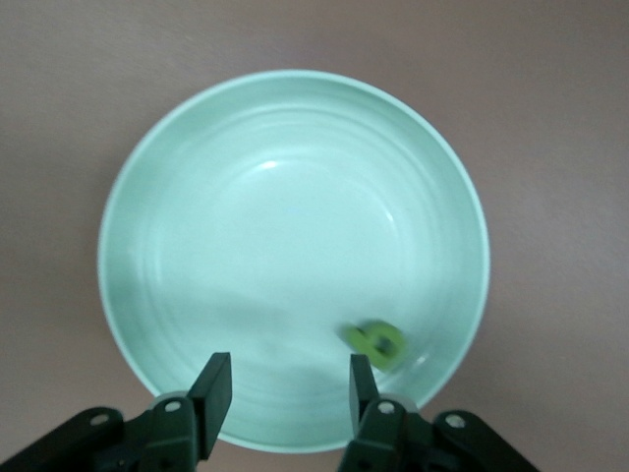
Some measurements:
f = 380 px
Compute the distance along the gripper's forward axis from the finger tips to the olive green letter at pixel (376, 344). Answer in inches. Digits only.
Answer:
1.9
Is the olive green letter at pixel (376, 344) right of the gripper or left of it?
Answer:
right
